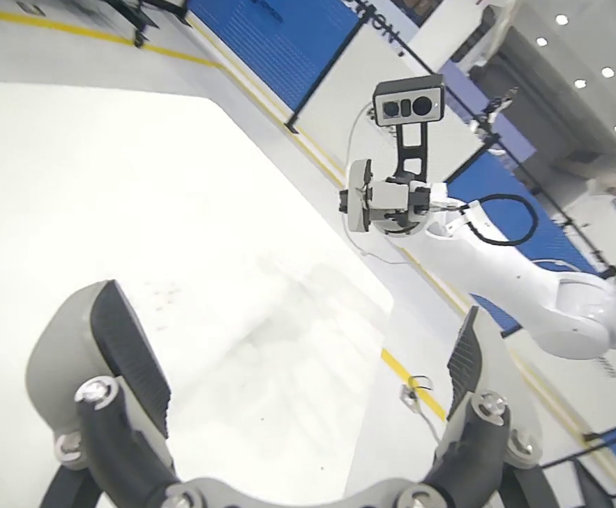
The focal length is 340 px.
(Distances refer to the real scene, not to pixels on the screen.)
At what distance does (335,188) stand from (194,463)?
3050mm

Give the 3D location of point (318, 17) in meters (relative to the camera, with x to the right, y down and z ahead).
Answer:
(0.085, -1.937, 2.892)

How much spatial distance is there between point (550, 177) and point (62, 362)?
6746 millimetres

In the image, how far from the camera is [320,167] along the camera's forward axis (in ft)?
10.821

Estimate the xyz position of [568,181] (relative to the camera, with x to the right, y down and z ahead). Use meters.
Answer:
(4.121, -1.161, 5.256)

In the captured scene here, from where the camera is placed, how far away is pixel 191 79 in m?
2.647

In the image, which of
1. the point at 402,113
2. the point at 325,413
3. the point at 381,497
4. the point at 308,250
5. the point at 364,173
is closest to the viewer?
the point at 381,497

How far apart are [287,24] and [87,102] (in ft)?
10.141

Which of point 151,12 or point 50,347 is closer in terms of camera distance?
point 50,347

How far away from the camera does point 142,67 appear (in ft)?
7.378

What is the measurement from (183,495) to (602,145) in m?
6.843

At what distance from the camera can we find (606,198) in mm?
4802

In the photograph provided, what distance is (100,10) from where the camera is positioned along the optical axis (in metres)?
2.371

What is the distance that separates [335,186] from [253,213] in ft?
9.045

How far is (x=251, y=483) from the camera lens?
0.885 feet

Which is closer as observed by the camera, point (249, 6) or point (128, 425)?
point (128, 425)

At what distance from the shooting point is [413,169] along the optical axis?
15.37 inches

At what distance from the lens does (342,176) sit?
3.296 meters

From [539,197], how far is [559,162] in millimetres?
3205

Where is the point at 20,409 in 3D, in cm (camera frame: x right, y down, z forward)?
(-18.8, 10.0, 19.7)

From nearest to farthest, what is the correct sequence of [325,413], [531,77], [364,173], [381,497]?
[381,497] < [364,173] < [325,413] < [531,77]

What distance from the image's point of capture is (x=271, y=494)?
0.276m

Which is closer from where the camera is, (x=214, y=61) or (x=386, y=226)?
(x=386, y=226)
